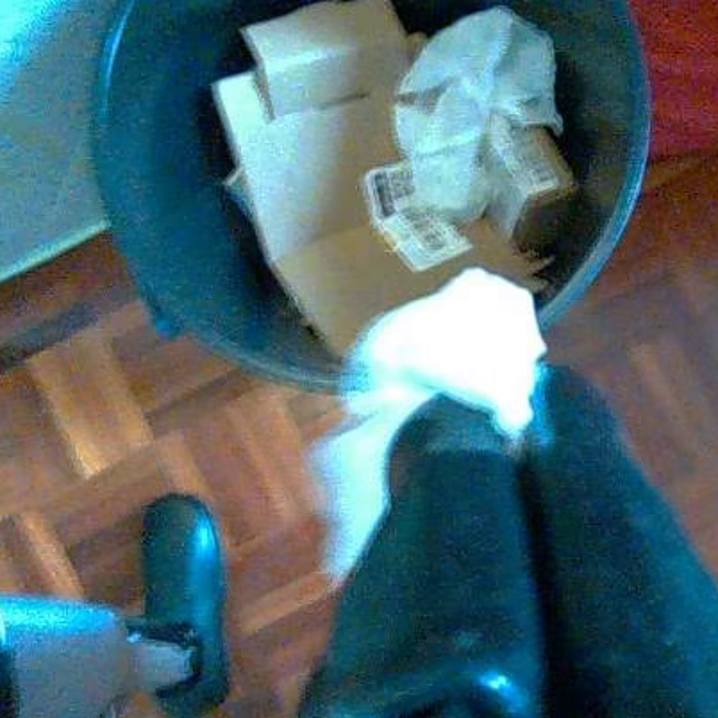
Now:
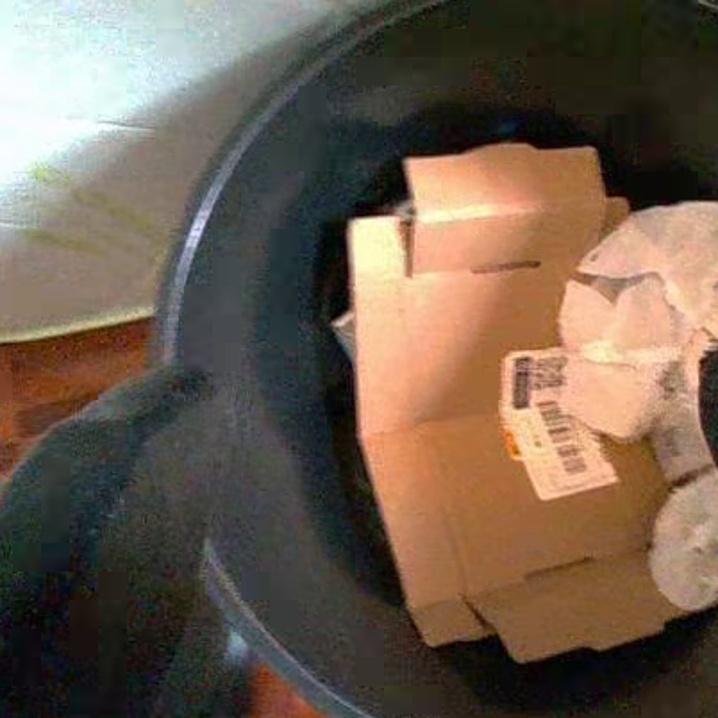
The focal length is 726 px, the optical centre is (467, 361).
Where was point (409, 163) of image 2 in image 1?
[247, 30]
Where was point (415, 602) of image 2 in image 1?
[340, 349]
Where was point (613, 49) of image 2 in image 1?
out of view
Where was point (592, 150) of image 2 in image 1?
out of view
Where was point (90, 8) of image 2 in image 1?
out of view
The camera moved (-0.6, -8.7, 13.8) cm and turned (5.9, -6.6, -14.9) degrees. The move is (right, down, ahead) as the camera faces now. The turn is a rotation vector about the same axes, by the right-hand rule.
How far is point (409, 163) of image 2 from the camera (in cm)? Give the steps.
Match in image 1: (247, 30)
Lens distortion: small
Corrected for the turn = (247, 30) rotated by (-5.9, 6.6, 14.9) degrees = (418, 90)
Parallax in y = 90 - 163 = -73 px
Pixels from centre = 90 - 361 = -271 px
Depth = (focal length × move down - pixels from centre × move ahead) / parallax = (726 × (-8.7) - (-271) × 13.8) / (-73) = (-6316.2 - (-3739.8)) / (-73) = -2576.4 / (-73) = 35.3 cm
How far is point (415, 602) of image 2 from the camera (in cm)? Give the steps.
Match in image 1: (340, 349)
Lens distortion: small
Corrected for the turn = (340, 349) rotated by (-5.9, 6.6, 14.9) degrees = (421, 402)
Parallax in y = 402 - 602 = -200 px
Pixels from centre = 402 - 361 = 41 px
Depth = (focal length × move down - pixels from centre × move ahead) / parallax = (726 × (-8.7) - 41 × 13.8) / (-200) = (-6316.2 - 565.8) / (-200) = -6882 / (-200) = 34.4 cm
